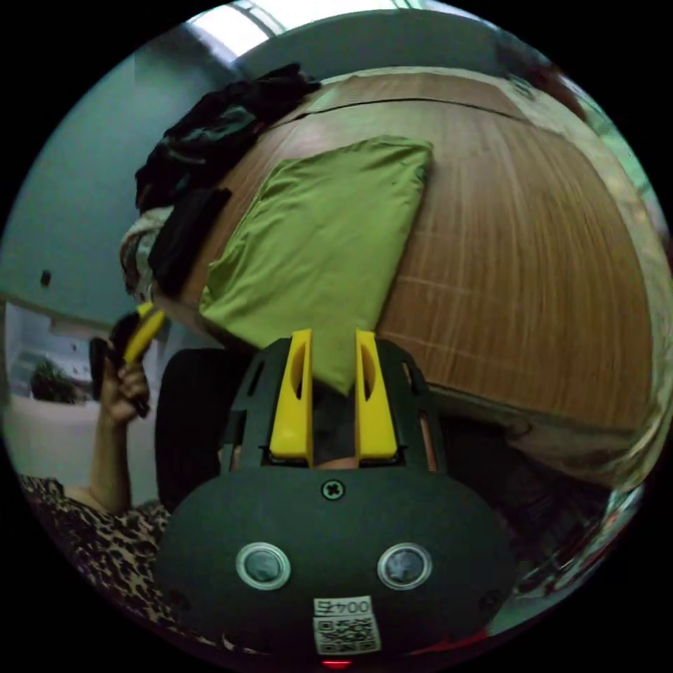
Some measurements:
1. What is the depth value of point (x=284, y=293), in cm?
The distance between the lens and point (x=284, y=293) is 29.8 cm.
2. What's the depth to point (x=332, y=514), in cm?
The distance between the lens and point (x=332, y=514) is 4.1 cm.
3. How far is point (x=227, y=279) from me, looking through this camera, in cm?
The range from the camera to point (x=227, y=279) is 35.0 cm.
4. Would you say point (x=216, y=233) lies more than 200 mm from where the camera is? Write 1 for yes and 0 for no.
1
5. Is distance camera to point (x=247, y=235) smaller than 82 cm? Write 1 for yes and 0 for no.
1
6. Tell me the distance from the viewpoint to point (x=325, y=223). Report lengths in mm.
The distance from the camera to point (x=325, y=223) is 294 mm.
